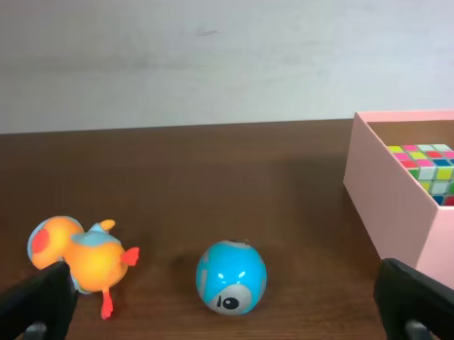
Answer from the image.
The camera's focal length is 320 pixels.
- What left-right shift would put the TCP in line with the cube near 432,161? Answer in a sentence.
- Laterally, the cube near 432,161 lies away from the gripper tips by 9.1 inches to the right.
- In image terms, is the orange toy left of the end effector? True or false?
- True
- how far the ball near 230,267 from gripper fingers
Answer in a sentence.
- From the end effector fingertips to the ball near 230,267 it is 6.1 inches.
- With 19 inches more along my pointing direction, would I still be short of the cube near 432,161? True or false?
- False
- Along the direction of approach, how far does the orange toy lie ahead of the tips? Answer in a sentence.
- For the fingertips to be even with the orange toy, the arm must advance 5.6 inches.
